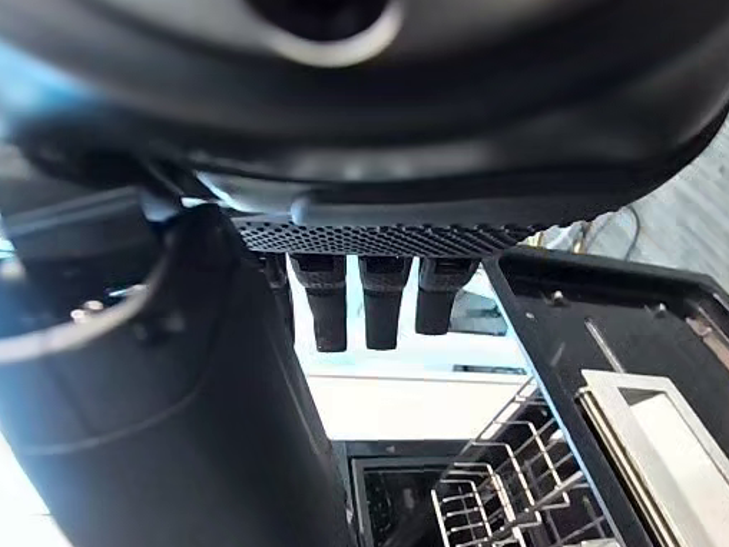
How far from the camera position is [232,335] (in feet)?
0.183

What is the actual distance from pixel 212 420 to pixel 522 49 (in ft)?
0.176

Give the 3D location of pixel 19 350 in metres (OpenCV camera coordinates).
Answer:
(-0.035, 0.008, 0.044)

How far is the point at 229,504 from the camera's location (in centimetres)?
5.4

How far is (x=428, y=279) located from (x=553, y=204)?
9.5 centimetres

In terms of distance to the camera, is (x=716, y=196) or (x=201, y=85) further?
(x=716, y=196)

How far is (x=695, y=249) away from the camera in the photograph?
84.7 cm

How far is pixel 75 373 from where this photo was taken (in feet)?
0.150

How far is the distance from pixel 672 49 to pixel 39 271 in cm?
7.1

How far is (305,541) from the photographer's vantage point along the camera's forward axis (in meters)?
0.063

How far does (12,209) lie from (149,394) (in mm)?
25

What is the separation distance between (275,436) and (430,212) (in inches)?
1.62

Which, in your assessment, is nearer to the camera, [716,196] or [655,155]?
[655,155]

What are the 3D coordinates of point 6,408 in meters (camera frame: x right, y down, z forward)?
(-0.037, 0.014, 0.044)

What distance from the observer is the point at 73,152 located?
52 mm

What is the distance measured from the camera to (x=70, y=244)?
4.9cm

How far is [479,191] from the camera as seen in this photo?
6.1cm

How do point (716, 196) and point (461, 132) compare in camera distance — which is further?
point (716, 196)

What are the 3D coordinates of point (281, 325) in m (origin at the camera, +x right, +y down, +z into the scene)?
(-0.013, 0.008, 0.065)

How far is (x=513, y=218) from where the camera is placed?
0.235 ft
